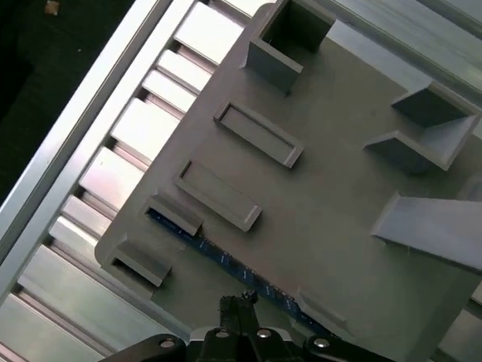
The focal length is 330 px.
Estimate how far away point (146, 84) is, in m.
0.226
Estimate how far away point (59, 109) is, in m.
1.072
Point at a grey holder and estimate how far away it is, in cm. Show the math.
Location: (442, 118)
Endpoints: (399, 168), (449, 90)
Size in the image = √((449 − 399)² + (168 − 90)²) = 93 px
Physical size ≈ 5.1 cm
Distance from the camera = focal length × physical size / size in the image = 330 × 5.1 / 93 = 18.1 cm
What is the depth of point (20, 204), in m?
0.224
